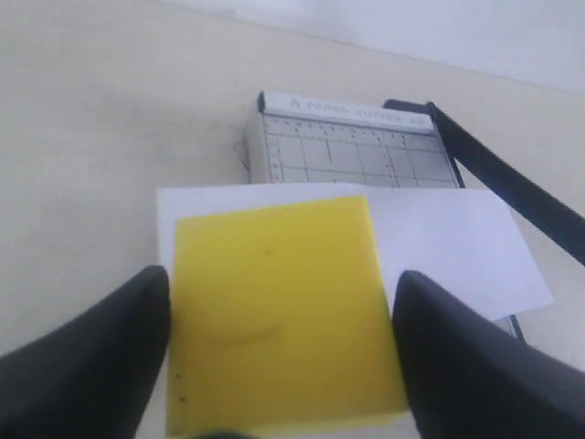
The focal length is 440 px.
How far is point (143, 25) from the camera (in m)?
0.41
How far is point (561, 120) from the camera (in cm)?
57.9
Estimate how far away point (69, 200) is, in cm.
29.2
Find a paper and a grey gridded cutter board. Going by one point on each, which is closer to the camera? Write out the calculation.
Paper: at (277, 292), depth ≈ 12.1 cm
Grey gridded cutter board: at (302, 139), depth ≈ 34.4 cm
Comparison: 12.1 < 34.4
Closer: paper
